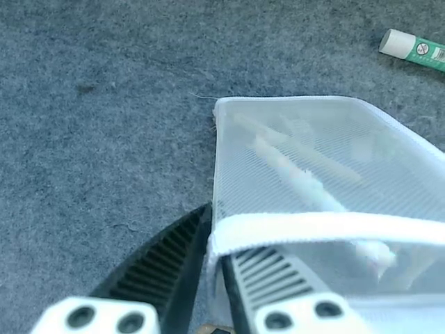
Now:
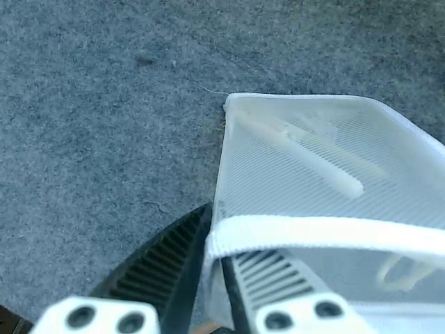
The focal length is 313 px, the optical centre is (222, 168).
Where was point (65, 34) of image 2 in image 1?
[4, 80]
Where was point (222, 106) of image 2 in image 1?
[169, 115]
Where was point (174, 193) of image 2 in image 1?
[139, 210]
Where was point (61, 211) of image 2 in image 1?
[34, 252]
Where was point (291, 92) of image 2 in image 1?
[232, 87]
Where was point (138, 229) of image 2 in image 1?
[113, 253]
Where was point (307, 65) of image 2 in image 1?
[241, 59]
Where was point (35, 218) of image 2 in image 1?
[11, 265]
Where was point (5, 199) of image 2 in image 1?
out of view
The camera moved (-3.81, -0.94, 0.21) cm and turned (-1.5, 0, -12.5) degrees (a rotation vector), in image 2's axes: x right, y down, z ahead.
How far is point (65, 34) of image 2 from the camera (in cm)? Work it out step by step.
Match in image 1: (4, 80)
Lens distortion: small
With the camera's turn undone = (4, 80) rotated by (1.5, 0, 12.5) degrees = (27, 25)
Shift in x = 27 - 65 = -38 px
Pixels from centre = 27 - 222 = -195 px
Depth = (focal length · move right - pixels from centre · move ahead) / shift = (313 · (-3.81) - (-195) · 0.21) / (-38) = (-1192.53 - (-40.95)) / (-38) = -1151.58 / (-38) = 30.3 cm
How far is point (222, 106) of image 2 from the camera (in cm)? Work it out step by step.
Match in image 1: (169, 115)
Lens distortion: small
With the camera's turn undone = (169, 115) rotated by (1.5, 0, 12.5) degrees = (182, 96)
Shift in x = 182 - 222 = -40 px
Pixels from centre = 182 - 222 = -40 px
Depth = (focal length · move right - pixels from centre · move ahead) / shift = (313 · (-3.81) - (-40) · 0.21) / (-40) = (-1192.53 - (-8.4)) / (-40) = -1184.13 / (-40) = 29.6 cm
